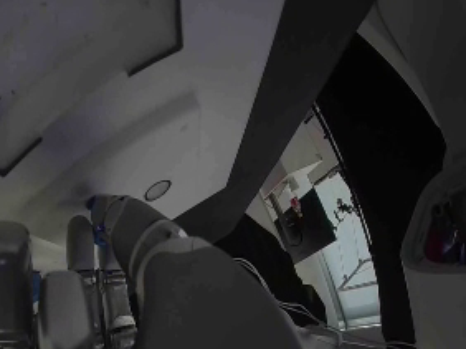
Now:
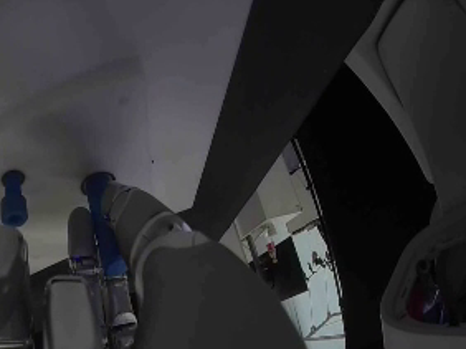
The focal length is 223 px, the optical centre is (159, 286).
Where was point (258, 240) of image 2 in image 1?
[281, 197]
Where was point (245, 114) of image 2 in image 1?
[270, 106]
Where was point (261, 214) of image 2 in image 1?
[283, 172]
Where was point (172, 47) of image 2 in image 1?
[219, 77]
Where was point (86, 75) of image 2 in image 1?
[158, 113]
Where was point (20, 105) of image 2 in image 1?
[108, 144]
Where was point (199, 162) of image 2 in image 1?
[233, 151]
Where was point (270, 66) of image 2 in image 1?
[289, 67]
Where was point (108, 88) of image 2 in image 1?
[172, 118]
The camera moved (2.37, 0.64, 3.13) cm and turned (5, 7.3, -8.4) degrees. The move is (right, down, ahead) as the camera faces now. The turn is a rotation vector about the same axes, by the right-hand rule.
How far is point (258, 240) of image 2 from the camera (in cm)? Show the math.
In image 1: (281, 197)
Lens distortion: too large to triangulate
Depth ≈ 162.5 cm
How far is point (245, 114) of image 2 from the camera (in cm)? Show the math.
In image 1: (270, 106)
Lens distortion: too large to triangulate
Depth ≈ 12.6 cm
